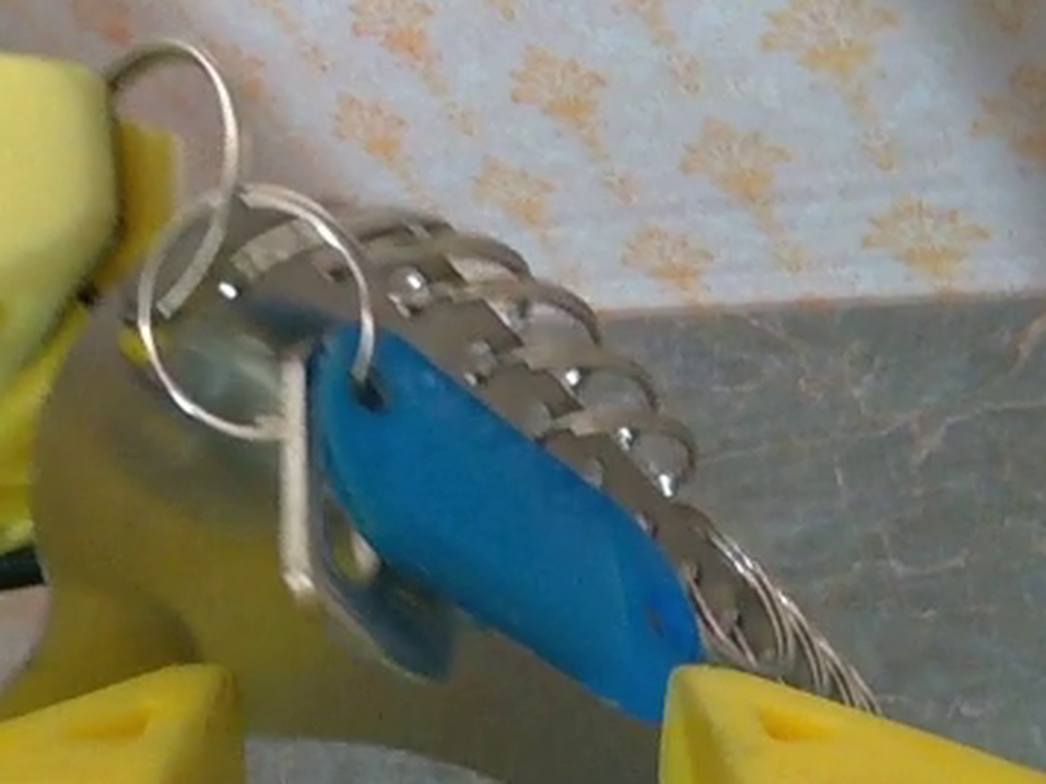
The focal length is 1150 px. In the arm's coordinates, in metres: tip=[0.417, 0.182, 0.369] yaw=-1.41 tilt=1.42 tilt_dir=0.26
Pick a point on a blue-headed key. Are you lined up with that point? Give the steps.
Blue-headed key: pixel (451, 494)
Going straight down, the gripper lands at: (457, 718)
Error right in the picture ≈ 0.011 m
Error up in the picture ≈ 0.006 m
Picture right, in the arm's axes = (cos(yaw), sin(yaw)) = (cos(-1.41), sin(-1.41)) = (0.160, -0.987)
Picture up, in the arm's axes = (-sin(yaw), cos(yaw)) = (0.987, 0.160)
Move = error right × picture right + error up × picture up = 0.011 × (0.160, -0.987) + 0.006 × (0.987, 0.160) = (0.008, -0.010) m
Goal = tip + move = (0.417, 0.182) + (0.008, -0.010) = (0.425, 0.172) m
Distance to move = √(0.008² + (-0.010)²) = 0.013 m
Lined up (within 0.02 m)? 0.013 < 0.02, so yes
